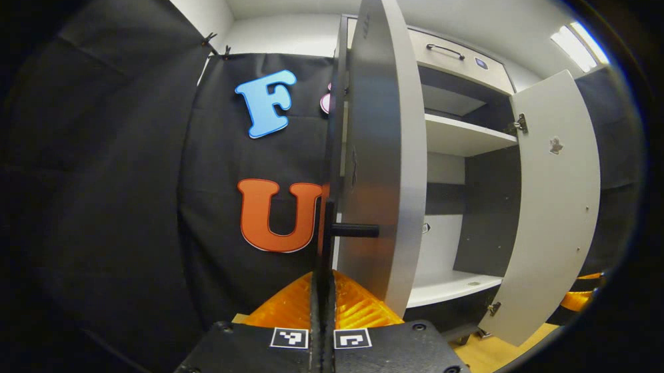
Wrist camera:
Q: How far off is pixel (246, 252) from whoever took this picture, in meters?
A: approx. 0.658 meters
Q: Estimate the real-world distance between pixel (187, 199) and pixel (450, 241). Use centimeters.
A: approx. 90.7 centimeters
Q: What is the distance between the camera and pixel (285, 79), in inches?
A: approx. 28.6 inches
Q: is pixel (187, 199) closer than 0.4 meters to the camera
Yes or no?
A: no
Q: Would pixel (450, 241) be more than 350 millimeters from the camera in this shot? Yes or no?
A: yes
